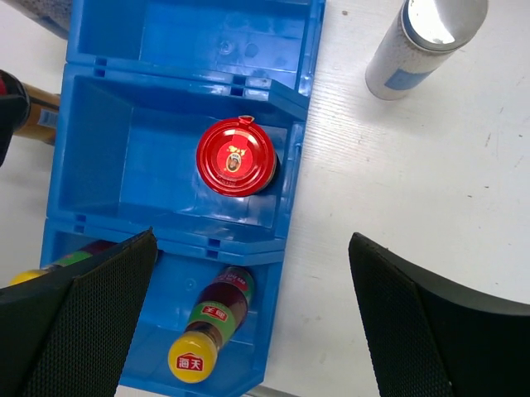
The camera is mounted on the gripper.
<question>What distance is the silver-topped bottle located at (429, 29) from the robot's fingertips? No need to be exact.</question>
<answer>Around 22 centimeters to the silver-topped bottle located at (429, 29).</answer>
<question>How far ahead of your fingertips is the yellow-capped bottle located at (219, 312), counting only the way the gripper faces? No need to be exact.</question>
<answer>It's 2 centimeters.</answer>
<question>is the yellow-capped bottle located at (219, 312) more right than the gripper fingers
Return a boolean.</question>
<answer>False</answer>
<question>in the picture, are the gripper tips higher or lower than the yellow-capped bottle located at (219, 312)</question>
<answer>In the picture, the gripper tips appear higher than the yellow-capped bottle located at (219, 312).</answer>
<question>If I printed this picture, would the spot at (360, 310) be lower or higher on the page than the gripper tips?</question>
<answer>The spot at (360, 310) is lower in the picture.</answer>
